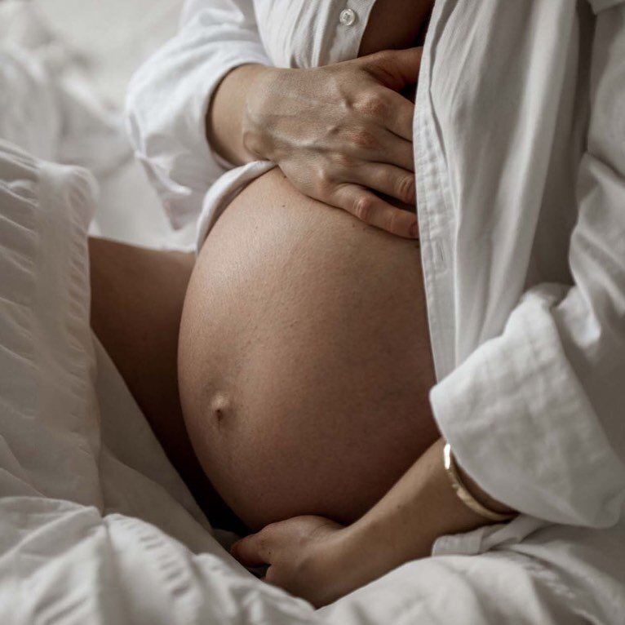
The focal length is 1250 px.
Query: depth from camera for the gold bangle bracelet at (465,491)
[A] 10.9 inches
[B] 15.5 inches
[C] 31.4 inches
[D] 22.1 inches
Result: [C] 31.4 inches
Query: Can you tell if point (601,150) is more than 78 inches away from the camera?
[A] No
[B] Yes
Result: [A] No
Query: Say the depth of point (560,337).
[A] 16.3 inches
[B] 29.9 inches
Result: [B] 29.9 inches
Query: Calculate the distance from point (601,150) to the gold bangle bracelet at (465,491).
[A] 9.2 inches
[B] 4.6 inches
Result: [A] 9.2 inches
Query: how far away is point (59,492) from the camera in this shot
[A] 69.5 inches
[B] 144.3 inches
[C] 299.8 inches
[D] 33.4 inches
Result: [D] 33.4 inches
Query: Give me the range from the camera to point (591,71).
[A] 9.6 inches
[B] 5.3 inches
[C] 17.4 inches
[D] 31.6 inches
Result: [D] 31.6 inches
